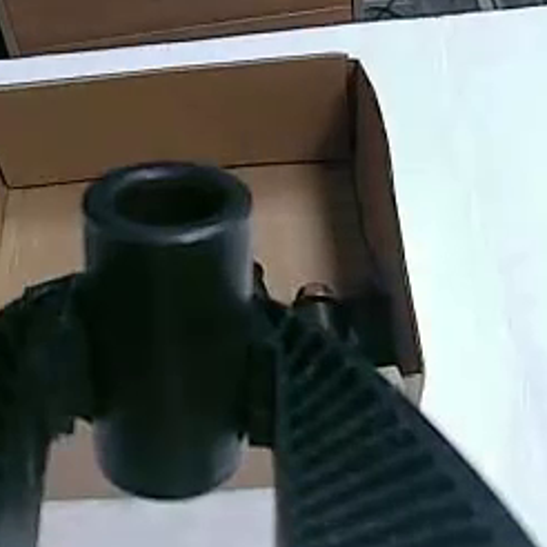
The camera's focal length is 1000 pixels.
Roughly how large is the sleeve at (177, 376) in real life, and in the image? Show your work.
Actual span ~ 4.7 cm
Edge pixels: (153, 162), (191, 496)
Apparent span = sqrt((191 - 153)**2 + (496 - 162)**2) = 336 px
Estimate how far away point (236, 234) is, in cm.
12.7
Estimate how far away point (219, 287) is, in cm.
12.7
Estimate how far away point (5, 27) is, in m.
1.555
